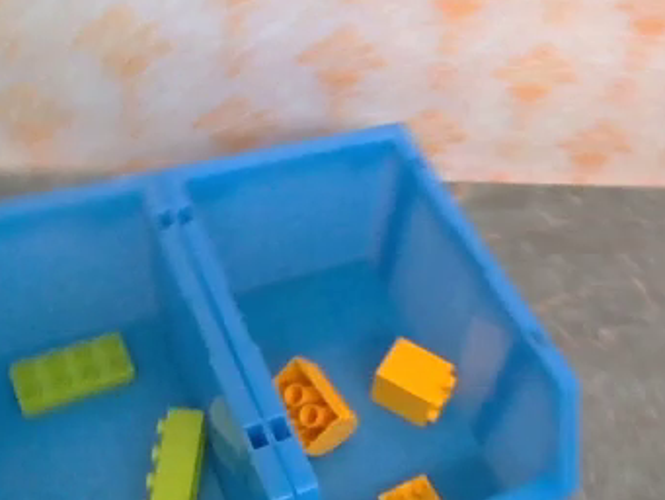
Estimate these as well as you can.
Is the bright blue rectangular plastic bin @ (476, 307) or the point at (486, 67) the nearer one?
Pretty sure it's the bright blue rectangular plastic bin @ (476, 307).

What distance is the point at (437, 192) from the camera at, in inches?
I'd estimate 17.7 in.

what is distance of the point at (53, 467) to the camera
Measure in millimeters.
About 431 mm from the camera.

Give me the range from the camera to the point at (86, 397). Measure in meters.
Depth: 0.460 m.

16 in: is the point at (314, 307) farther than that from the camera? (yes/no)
yes

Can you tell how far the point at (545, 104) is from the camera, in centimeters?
58.3 cm or so.

